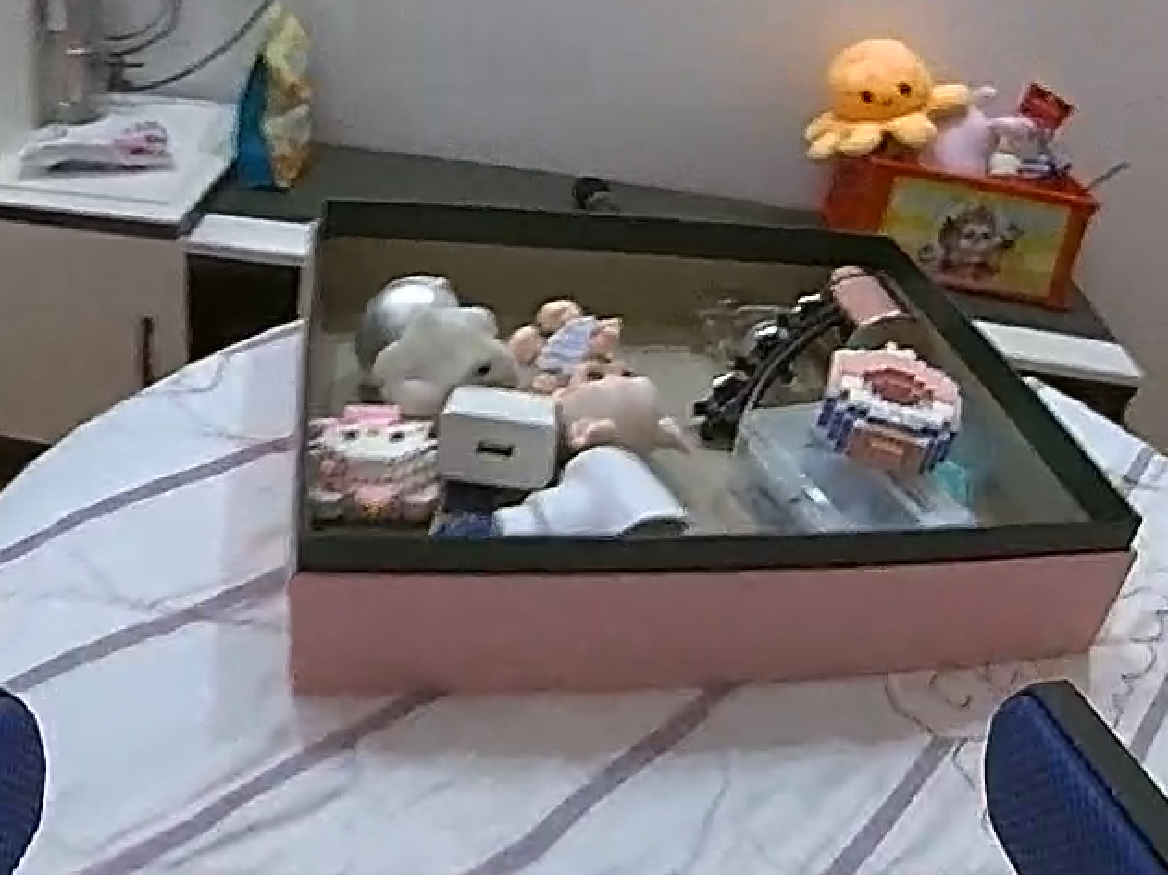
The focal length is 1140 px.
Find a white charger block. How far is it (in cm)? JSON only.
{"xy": [495, 435], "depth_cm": 38.4}
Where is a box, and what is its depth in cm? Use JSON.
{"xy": [720, 602], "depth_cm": 32.7}
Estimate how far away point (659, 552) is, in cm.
31.6
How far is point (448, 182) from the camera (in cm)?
150.8
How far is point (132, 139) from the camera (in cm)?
138.6
